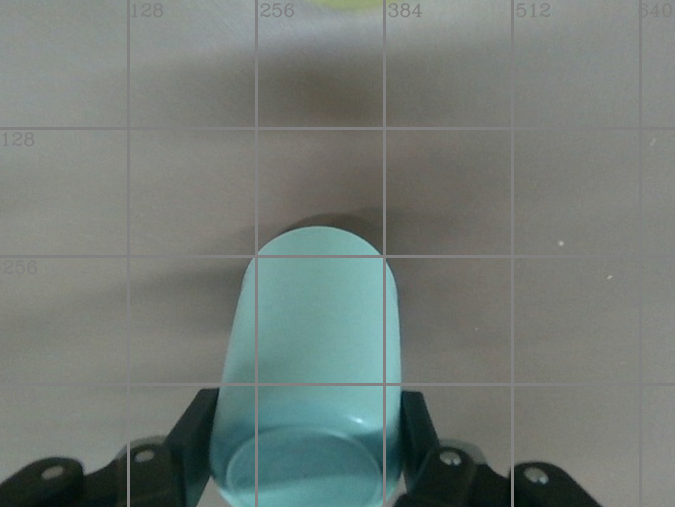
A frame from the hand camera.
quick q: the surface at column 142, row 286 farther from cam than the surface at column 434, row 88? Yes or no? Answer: Yes.
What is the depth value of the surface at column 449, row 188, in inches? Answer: Roughly 7.6 in.
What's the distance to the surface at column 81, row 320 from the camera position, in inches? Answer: Roughly 8.9 in.
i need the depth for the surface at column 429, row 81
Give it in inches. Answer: Roughly 6.9 in.
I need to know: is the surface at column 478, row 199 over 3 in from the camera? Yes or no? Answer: Yes.
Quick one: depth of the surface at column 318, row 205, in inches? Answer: Roughly 7.8 in.
